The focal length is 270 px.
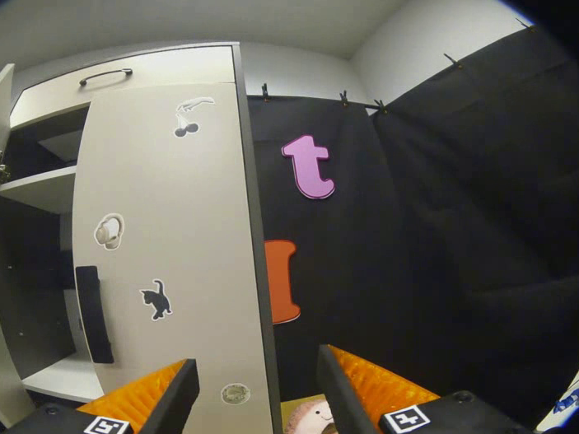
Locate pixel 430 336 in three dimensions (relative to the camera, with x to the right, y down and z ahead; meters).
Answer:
(0.615, 0.533, 0.889)

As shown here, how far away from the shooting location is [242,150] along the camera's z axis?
38.9 cm

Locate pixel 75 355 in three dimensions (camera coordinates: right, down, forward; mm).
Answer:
(-593, 434, 459)

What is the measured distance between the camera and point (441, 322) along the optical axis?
2.842 feet

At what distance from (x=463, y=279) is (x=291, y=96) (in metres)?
1.139

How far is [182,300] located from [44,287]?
1.653 ft

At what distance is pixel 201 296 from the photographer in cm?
31.4

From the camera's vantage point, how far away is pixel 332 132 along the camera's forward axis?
3.637 feet

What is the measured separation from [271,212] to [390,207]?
1.694 ft

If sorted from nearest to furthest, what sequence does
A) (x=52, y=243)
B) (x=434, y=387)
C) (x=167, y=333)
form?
(x=167, y=333) → (x=52, y=243) → (x=434, y=387)

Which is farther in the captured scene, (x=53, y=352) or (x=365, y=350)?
(x=365, y=350)

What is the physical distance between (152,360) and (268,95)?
3.994 ft

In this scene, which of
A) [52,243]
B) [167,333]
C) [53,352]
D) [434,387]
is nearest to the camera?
[167,333]

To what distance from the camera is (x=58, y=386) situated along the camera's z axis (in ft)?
0.848

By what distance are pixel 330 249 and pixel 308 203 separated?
20.7 cm

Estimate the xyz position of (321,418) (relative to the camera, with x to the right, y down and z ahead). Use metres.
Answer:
(0.121, 0.626, 0.530)

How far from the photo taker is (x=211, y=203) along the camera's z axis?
0.351 meters

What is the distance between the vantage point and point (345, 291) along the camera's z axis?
0.947 metres

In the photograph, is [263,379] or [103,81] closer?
[263,379]

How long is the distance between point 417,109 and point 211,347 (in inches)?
49.26

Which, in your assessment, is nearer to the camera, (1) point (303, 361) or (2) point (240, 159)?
(2) point (240, 159)

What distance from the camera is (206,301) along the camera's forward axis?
1.032 ft

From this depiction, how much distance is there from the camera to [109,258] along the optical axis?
286 millimetres
